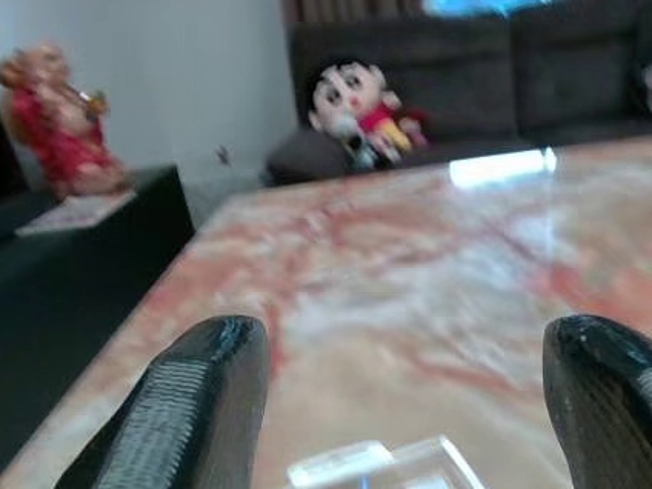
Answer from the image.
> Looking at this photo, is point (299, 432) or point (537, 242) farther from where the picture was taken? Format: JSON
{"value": "point (537, 242)"}
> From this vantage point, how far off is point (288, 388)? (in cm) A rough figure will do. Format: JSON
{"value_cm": 40}
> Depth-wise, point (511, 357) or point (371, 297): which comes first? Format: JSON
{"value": "point (511, 357)"}
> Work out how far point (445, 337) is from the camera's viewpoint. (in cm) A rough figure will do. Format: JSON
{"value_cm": 42}
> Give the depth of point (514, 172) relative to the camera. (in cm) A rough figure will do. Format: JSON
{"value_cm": 79}
